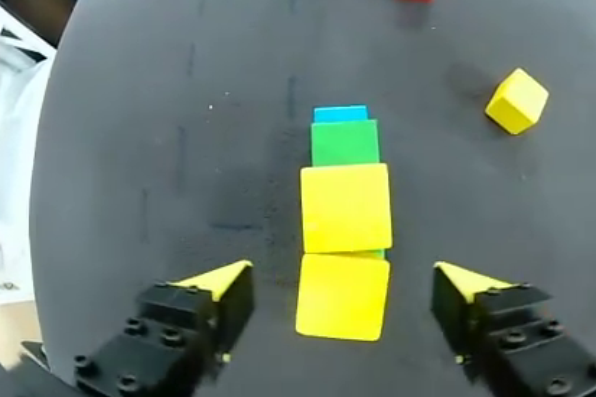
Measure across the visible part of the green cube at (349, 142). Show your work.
Physical size ~ 3.0 cm
Edges: (312, 145), (377, 141)
Size in the image = sqrt((377 - 312)**2 + (145 - 141)**2) = 65 px
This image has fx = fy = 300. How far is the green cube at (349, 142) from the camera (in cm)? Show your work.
Distance from the camera = focal length * physical size / size in the image = 300 * 3.0 / 65 = 13.8 cm
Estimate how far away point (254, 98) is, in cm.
20.9
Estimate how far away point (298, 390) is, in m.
0.164
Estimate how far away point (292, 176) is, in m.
0.197
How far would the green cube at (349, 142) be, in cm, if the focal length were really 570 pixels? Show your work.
Distance from the camera = focal length * physical size / size in the image = 570 * 3.0 / 65 = 26.3 cm
